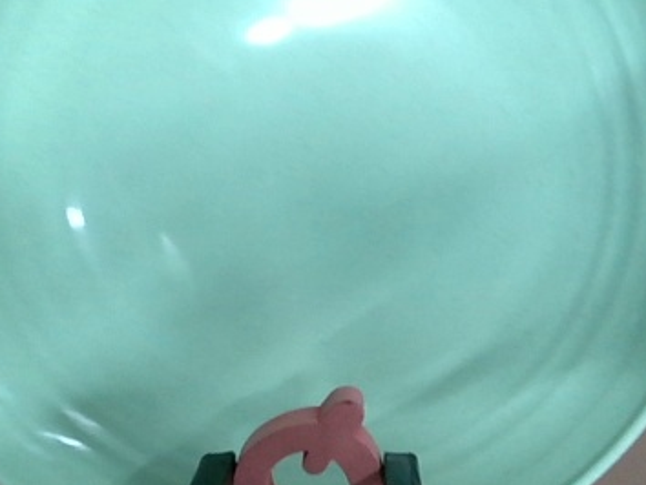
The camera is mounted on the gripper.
<question>Out of the spot at (338, 418) and the spot at (146, 429), which is closer in?</question>
<answer>Looks like the spot at (338, 418).</answer>
<question>I need to know if the spot at (81, 436) is closer than 38 cm to the camera. Answer yes or no.</question>
<answer>yes</answer>
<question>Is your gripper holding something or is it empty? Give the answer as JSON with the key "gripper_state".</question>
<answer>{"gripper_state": "holding something"}</answer>
<question>Please give distance of the mint green plate located at (296, 159) from the spot at (188, 327).</question>
<answer>The distance is about 5.3 cm.</answer>
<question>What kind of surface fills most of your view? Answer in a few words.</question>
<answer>A shiny, pale green dish</answer>
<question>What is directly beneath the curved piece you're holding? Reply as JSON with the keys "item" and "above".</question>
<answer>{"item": "pink curved piece", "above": "mint green dish"}</answer>
<question>Camera-to-mint green plate located at (296, 159) range?</question>
<answer>I'd say 17.6 cm.</answer>
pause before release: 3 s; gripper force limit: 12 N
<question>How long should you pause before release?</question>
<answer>The pause before release is 3 s.</answer>
